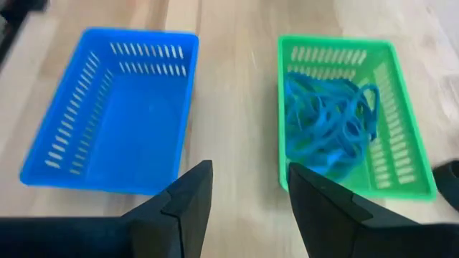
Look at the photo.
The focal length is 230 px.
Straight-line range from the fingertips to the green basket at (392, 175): 161 mm.
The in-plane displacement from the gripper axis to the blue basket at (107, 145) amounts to 134 mm left and 42 mm down.
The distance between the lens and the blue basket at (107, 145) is 233 mm.
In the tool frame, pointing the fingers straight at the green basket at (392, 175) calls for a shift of 131 mm right and 53 mm down.
